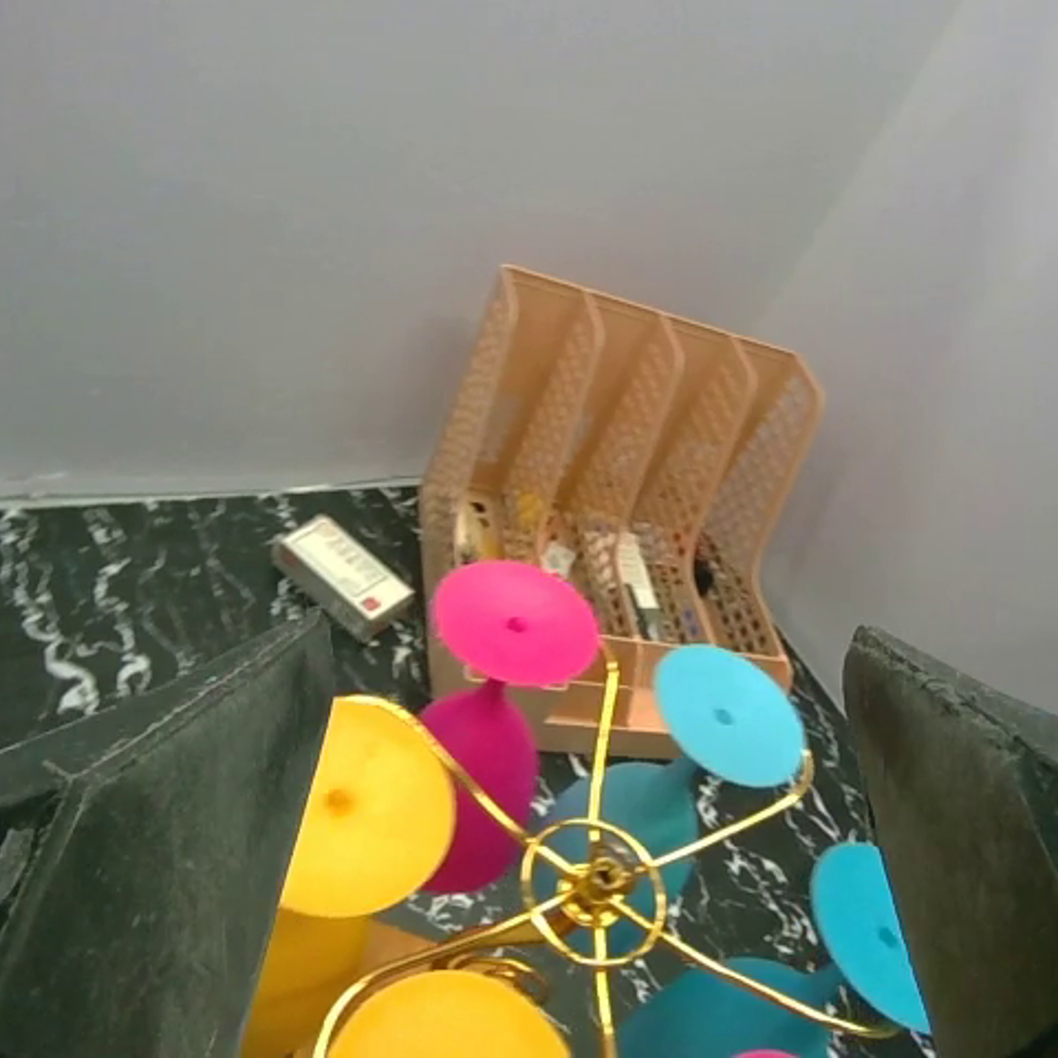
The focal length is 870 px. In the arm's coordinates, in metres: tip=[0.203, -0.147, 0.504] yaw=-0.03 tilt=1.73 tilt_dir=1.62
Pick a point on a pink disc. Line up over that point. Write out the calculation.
Pink disc: at (514, 622)
Where the gripper would land: (357, 990)
Gap right in the picture ≈ 0.036 m
Gap up in the picture ≈ 0.167 m
Picture right, in the arm's axes = (cos(yaw), sin(yaw)) = (cos(-0.03), sin(-0.03)) = (1.000, -0.030)
Picture up, in the arm's axes = (-sin(yaw), cos(yaw)) = (0.030, 1.000)
Move = gap right × picture right + gap up × picture up = 0.036 × (1.000, -0.030) + 0.167 × (0.030, 1.000) = (0.041, 0.166) m
Target = tip + move = (0.203, -0.147) + (0.041, 0.166) = (0.244, 0.019) m
Length of the move = √(0.041² + 0.166²) = 0.171 m
Lined up already (within 0.02 m)? 0.171 ≥ 0.02, so no
